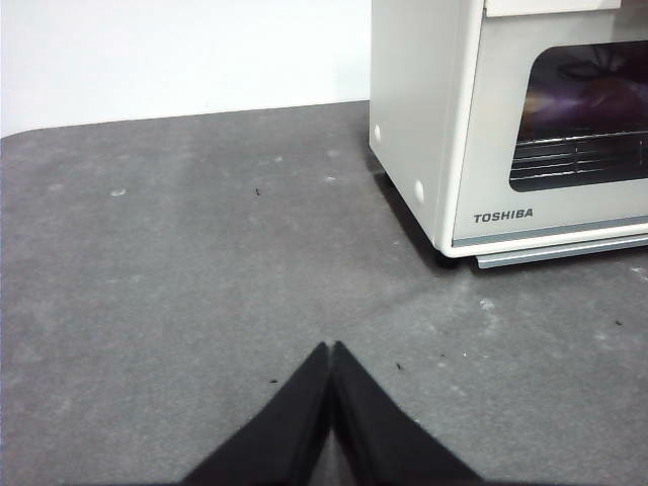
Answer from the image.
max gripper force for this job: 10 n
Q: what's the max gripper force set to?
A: it's set to 10 n.
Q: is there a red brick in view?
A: no, there's no red brick in view.
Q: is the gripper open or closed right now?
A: it looks closed
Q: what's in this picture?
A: a white toshiba toaster oven sits on a dark grey speckled surface against a white background, with dark pointed gripper tips at the bottom edge.
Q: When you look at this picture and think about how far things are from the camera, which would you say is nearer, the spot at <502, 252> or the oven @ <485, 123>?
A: oven @ <485, 123>
